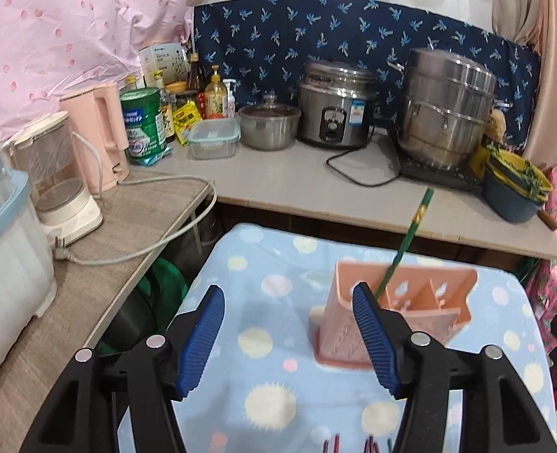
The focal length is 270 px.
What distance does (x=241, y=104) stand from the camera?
3.557ft

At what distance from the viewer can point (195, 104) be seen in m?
0.812

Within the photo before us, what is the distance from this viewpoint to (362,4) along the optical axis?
0.658 m

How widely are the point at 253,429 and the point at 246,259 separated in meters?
0.284

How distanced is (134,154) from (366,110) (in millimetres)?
691

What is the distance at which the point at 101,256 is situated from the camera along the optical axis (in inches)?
14.73

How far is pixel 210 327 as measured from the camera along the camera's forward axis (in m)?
0.098

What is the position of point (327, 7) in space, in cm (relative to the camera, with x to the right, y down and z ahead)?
(16.8, -78.4, 69.9)

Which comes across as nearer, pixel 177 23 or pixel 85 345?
pixel 85 345

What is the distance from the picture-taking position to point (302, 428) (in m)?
0.248

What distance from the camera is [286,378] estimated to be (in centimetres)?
30.1

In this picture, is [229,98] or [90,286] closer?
[90,286]

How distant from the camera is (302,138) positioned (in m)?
0.809

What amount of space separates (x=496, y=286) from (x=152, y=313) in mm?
818

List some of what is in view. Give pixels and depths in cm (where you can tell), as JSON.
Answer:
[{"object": "blue dotted blanket", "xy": [269, 318], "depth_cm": 37.3}, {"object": "wooden shelf", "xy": [84, 296], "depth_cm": 30.9}, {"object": "counter", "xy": [287, 180], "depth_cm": 63.7}, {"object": "rice cooker", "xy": [336, 111], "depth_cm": 69.0}, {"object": "pink kettle", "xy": [99, 137], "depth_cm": 46.0}, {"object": "pink perforated utensil holder", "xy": [405, 309]}]

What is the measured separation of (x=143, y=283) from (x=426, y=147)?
0.815m

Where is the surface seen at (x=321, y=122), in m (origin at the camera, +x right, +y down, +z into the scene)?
(0.123, -0.301, 0.723)

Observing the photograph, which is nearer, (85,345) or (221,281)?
(85,345)
